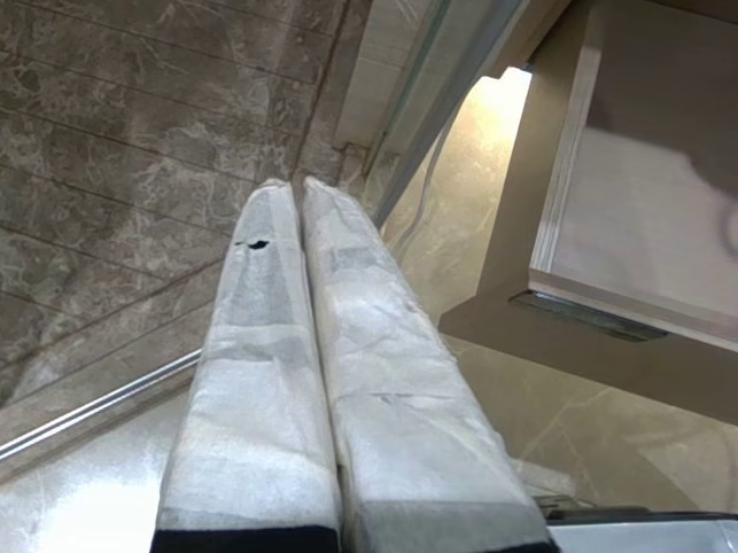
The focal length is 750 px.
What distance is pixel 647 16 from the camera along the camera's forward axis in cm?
79.5

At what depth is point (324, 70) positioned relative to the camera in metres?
0.973

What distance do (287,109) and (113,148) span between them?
0.227 meters

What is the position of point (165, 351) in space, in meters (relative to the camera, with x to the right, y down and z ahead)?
(-0.236, 0.087, 0.848)

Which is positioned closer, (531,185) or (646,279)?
(531,185)

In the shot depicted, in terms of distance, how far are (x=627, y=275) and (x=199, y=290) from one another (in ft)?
1.483

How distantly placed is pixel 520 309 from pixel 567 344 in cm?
7.4

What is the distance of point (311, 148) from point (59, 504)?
51.8 cm

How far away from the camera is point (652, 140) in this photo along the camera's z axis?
78.1cm

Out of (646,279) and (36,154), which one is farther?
(36,154)

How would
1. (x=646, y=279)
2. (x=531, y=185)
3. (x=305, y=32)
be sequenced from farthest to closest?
(x=305, y=32) → (x=646, y=279) → (x=531, y=185)

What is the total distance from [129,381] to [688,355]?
0.555m

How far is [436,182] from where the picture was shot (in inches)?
38.90

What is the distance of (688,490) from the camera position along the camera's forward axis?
96.9cm

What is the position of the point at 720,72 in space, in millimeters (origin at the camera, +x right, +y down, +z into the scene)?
(334, -200, 798)

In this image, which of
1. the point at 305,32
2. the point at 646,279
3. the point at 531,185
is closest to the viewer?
the point at 531,185

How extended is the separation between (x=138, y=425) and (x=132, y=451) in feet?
0.099

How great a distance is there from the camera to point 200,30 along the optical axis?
95.1 centimetres

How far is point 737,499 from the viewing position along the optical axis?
3.195 feet

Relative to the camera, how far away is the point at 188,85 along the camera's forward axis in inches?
36.68

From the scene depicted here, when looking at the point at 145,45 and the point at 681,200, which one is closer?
the point at 681,200

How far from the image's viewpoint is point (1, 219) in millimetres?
845

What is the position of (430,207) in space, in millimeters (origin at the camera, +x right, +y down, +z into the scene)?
(73, -89, 984)
